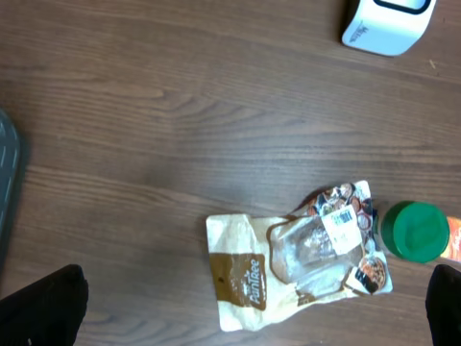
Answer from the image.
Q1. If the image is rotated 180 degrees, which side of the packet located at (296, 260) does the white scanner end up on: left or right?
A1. Left.

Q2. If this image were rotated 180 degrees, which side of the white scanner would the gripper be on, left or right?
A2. Right.

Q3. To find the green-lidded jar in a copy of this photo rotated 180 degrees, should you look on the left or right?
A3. Left.

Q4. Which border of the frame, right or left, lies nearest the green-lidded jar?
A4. Right.

